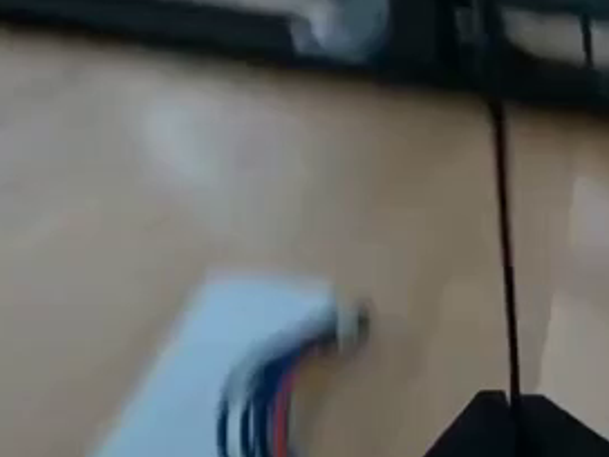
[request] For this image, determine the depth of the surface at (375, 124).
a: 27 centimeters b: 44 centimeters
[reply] b
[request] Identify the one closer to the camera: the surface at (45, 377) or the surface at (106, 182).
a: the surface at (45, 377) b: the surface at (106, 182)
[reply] a
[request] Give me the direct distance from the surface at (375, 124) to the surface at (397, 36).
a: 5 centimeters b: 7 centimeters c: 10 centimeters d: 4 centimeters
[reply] b
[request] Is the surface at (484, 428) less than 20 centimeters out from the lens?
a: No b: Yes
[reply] b
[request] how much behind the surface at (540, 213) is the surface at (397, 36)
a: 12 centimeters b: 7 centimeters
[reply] a
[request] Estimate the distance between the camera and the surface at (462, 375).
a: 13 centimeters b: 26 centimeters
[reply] b
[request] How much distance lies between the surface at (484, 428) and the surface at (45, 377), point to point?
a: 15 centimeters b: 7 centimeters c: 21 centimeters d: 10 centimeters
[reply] c
